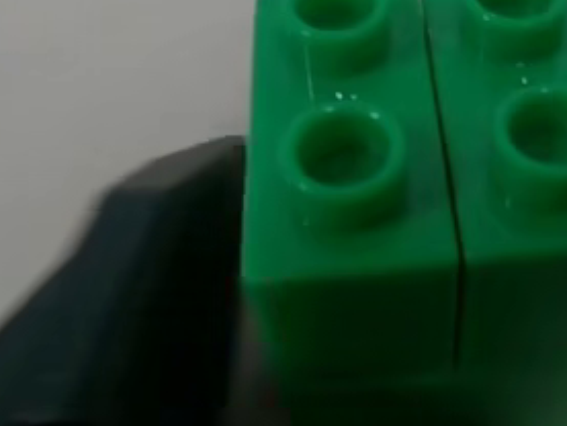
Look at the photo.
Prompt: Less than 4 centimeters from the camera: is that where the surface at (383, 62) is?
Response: No

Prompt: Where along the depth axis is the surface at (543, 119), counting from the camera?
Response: 6.8 centimeters

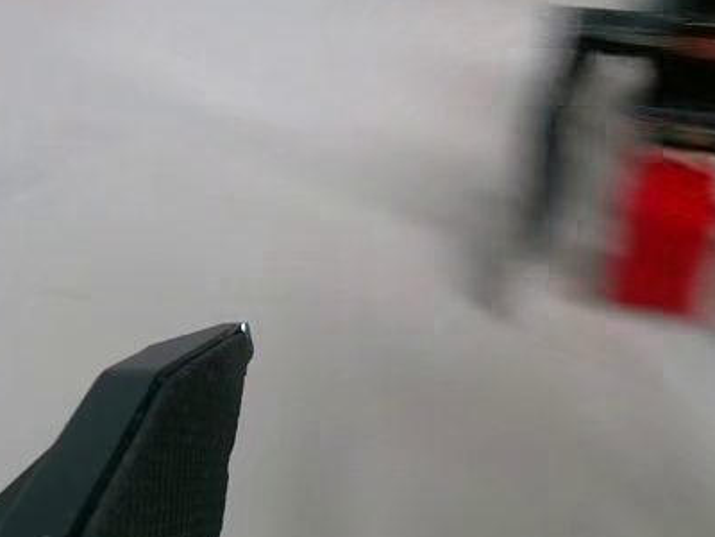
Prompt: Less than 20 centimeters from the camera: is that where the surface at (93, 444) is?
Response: Yes

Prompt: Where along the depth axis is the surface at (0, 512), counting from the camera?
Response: 6.4 centimeters

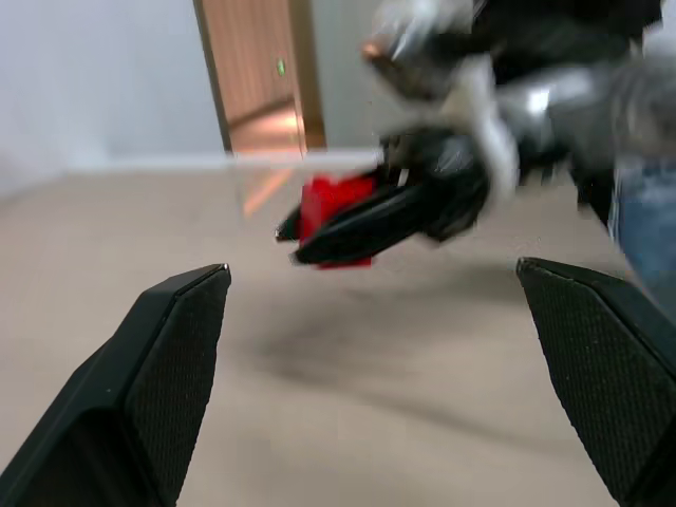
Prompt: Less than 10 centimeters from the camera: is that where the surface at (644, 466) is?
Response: Yes

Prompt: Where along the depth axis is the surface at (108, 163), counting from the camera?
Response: 82.4 centimeters

